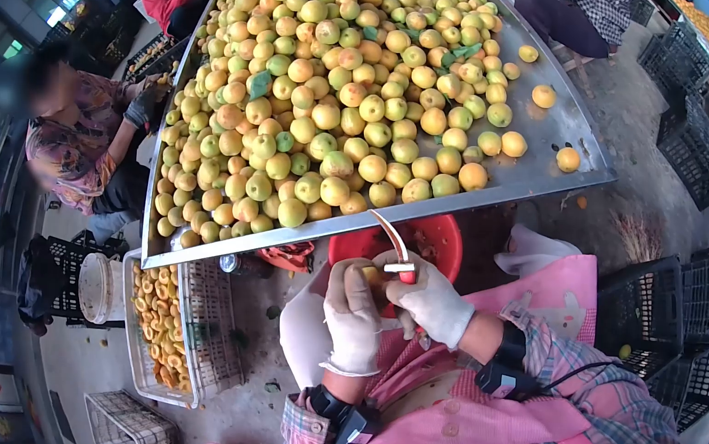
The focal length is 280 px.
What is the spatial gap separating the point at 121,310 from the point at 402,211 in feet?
3.570

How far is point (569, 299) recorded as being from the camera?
1.115 feet

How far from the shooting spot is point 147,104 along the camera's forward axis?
0.628 meters

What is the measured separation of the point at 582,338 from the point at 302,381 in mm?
461

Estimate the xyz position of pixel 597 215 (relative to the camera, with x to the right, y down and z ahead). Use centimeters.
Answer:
(86.9, -2.9, 73.0)

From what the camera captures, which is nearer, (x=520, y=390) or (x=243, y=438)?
(x=520, y=390)

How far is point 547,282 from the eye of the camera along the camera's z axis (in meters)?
0.387

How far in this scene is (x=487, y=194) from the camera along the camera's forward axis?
41.8 cm

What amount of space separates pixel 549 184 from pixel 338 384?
44.3 cm

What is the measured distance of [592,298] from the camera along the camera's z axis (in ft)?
1.057

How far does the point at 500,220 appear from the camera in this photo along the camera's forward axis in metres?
0.829

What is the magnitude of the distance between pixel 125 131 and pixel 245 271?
1.905 ft

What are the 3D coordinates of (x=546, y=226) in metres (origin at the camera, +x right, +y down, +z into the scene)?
(0.632, 0.010, 0.774)

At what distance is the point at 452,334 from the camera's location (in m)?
0.274

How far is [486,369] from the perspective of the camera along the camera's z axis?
24.2 centimetres

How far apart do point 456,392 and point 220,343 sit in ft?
2.564

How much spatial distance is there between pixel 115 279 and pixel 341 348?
1.026 m

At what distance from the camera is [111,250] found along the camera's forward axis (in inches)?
43.52

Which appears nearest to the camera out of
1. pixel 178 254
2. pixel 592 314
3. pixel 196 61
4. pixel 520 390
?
pixel 520 390

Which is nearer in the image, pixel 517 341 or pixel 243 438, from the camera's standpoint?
pixel 517 341

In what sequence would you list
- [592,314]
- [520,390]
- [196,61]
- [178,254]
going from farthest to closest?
[196,61] > [178,254] > [592,314] > [520,390]

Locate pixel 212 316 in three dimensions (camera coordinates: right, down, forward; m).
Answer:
(-0.464, 0.303, 0.801)

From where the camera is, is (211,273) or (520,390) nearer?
(520,390)
